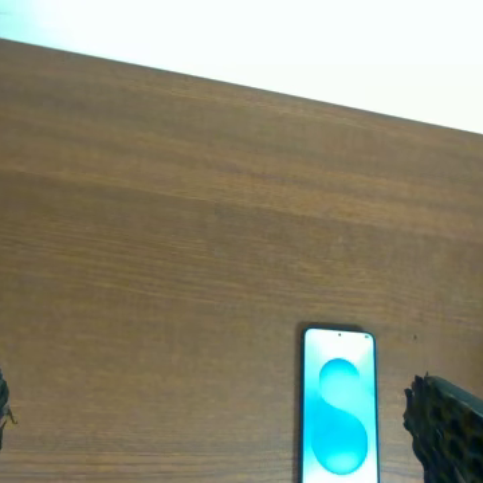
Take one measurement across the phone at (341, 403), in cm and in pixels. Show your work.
Physical span: about 7.5 cm
Edge pixels: (301, 403), (376, 403)
Apparent span = 376 - 301 = 75 px
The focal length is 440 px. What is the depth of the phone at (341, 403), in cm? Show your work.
Depth = focal length * physical span / apparent span = 440 * 7.5 / 75 = 44.0 cm
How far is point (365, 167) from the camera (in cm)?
50.9
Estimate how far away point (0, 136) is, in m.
0.44
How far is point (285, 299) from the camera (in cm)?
44.3
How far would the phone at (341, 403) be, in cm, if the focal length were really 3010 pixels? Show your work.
Depth = focal length * physical span / apparent span = 3010 * 7.5 / 75 = 301.0 cm
